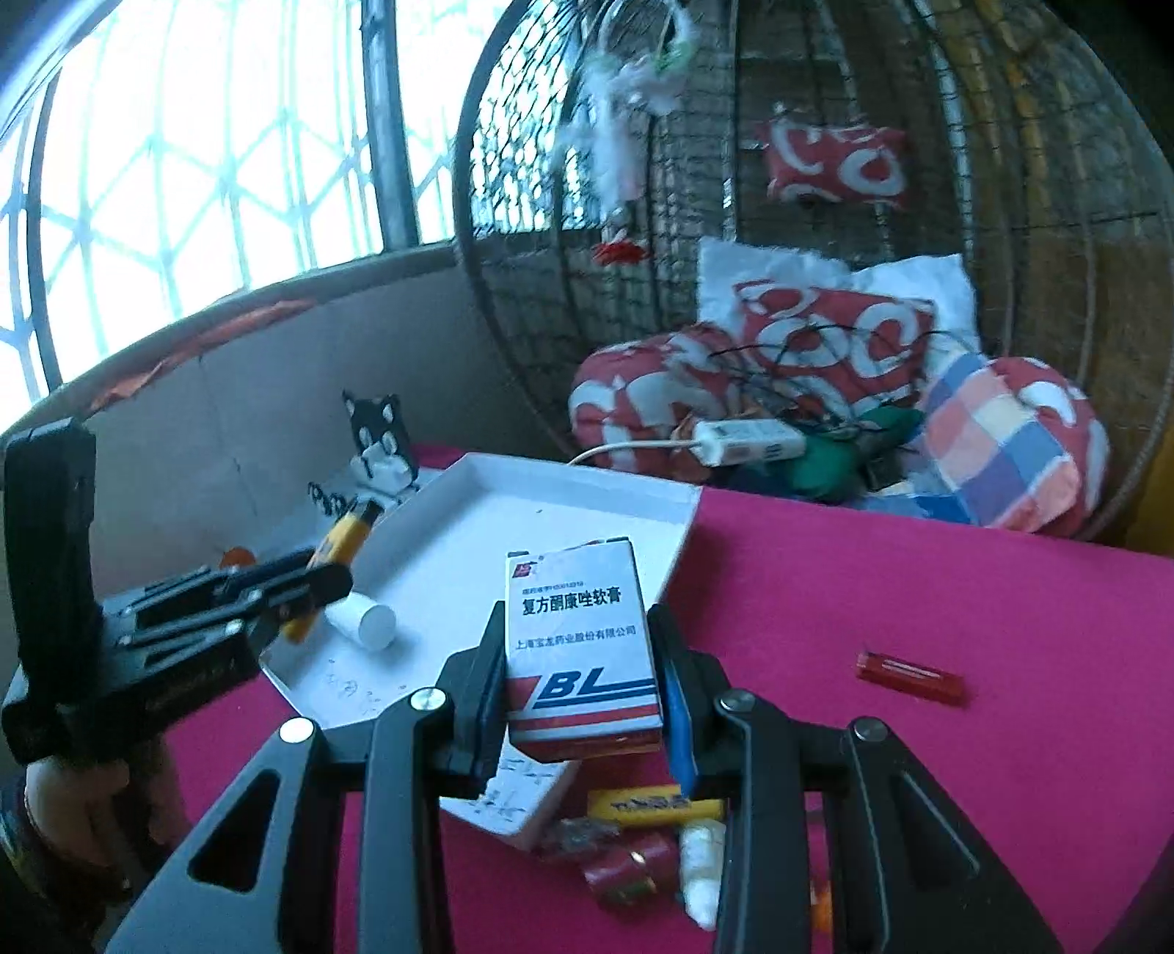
Which is closest to the camera between the red lighter at (910, 676) and the tray? -> the red lighter
For this image, determine the depth of the yellow lighter at (654, 804). Use cm. -> about 18.6 cm
How wide is the white medicine box from the gripper's point of view? Use cm. -> about 3.1 cm
how far is it the white tube at (701, 874) to the white medicine box at (580, 646)
Use cm. -> about 13.9 cm
